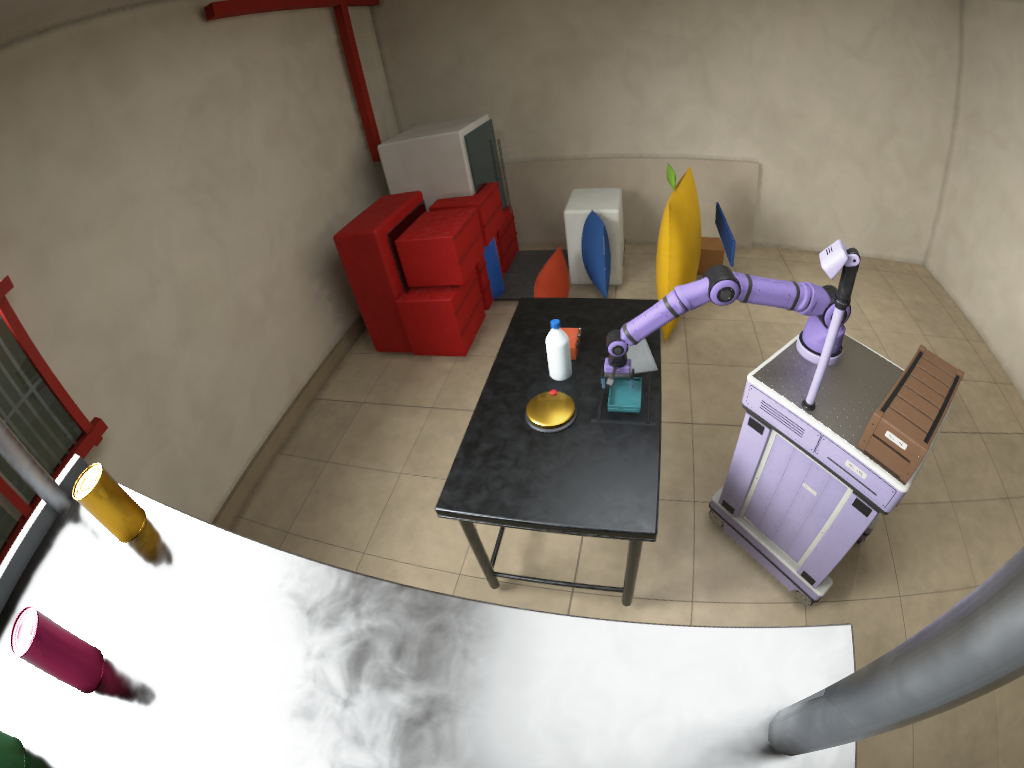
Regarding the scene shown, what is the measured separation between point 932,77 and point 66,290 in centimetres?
646.3

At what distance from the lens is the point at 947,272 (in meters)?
3.07

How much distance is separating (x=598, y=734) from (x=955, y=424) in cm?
337.7

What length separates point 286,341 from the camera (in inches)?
118.10

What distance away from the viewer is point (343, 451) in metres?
2.83

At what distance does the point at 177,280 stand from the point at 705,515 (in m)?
3.08

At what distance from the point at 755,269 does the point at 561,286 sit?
196.4 cm

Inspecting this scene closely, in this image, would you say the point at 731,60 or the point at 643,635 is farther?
the point at 731,60

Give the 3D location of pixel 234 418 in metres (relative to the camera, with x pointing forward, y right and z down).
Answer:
(2.548, -1.755, 0.218)

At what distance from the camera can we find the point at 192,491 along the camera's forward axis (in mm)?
2202

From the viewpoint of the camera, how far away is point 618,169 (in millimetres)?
3891

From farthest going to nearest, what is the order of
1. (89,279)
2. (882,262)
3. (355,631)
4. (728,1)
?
1. (882,262)
2. (728,1)
3. (89,279)
4. (355,631)

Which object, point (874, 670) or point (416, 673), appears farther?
point (416, 673)

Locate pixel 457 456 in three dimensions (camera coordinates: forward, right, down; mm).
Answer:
(1629, -195, 259)

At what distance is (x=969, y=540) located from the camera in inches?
59.93

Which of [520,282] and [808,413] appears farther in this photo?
[520,282]

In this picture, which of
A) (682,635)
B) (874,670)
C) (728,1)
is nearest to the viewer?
(874,670)

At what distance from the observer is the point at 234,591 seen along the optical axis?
515 millimetres

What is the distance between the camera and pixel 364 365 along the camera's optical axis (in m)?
3.50

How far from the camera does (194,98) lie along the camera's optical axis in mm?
1877

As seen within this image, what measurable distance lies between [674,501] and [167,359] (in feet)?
9.24

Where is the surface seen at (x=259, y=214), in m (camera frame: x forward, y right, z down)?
(2.602, -1.676, -1.125)

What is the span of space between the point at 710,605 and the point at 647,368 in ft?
3.60
